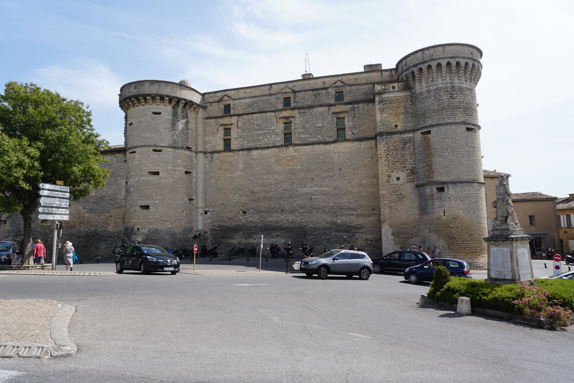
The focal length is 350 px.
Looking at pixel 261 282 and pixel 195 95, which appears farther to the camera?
pixel 195 95

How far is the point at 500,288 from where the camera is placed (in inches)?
318

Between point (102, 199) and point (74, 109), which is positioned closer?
point (74, 109)

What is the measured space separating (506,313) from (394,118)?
17.3 meters

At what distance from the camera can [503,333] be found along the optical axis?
6406 millimetres

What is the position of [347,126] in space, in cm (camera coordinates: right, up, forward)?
(439, 472, 2500)

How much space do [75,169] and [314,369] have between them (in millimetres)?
16343

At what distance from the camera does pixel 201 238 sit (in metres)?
26.0

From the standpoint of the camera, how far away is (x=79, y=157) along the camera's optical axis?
55.4ft

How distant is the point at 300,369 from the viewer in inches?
169

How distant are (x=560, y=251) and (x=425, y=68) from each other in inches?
1037

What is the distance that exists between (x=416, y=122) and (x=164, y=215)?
1820 centimetres

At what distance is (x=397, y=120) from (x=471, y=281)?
618 inches

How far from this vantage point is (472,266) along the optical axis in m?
19.7

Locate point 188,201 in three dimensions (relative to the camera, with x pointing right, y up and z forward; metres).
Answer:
(-7.41, -0.77, 25.86)

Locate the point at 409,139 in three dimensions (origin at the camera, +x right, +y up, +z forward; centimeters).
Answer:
(794, 339, 2244)

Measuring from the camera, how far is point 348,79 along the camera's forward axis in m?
25.9

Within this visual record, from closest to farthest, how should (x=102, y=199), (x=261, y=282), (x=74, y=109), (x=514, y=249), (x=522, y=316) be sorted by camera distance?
1. (x=522, y=316)
2. (x=514, y=249)
3. (x=261, y=282)
4. (x=74, y=109)
5. (x=102, y=199)

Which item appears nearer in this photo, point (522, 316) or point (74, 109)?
point (522, 316)

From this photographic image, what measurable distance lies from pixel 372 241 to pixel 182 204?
13.8 m

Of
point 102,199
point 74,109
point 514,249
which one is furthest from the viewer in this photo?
point 102,199

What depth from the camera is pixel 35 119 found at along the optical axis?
16.1 metres

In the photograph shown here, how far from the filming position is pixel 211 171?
89.4 feet
